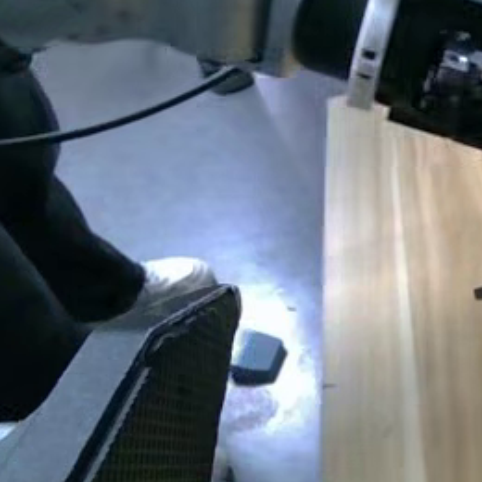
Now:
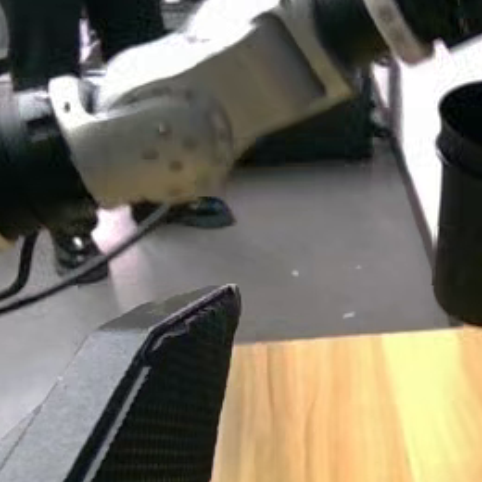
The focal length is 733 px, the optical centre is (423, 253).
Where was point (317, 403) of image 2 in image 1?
out of view
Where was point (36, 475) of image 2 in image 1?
on the gripper
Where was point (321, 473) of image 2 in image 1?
out of view
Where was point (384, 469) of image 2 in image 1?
out of view
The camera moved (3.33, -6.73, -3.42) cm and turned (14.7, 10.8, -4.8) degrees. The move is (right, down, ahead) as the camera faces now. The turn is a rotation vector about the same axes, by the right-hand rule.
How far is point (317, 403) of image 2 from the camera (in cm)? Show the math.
Match in image 1: out of view, so can't triangulate
Depth by eye ~ 57.4 cm
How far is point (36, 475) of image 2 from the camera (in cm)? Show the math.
Match in image 1: it moves with the camera, so can't triangulate
Depth by eye ~ 6.1 cm
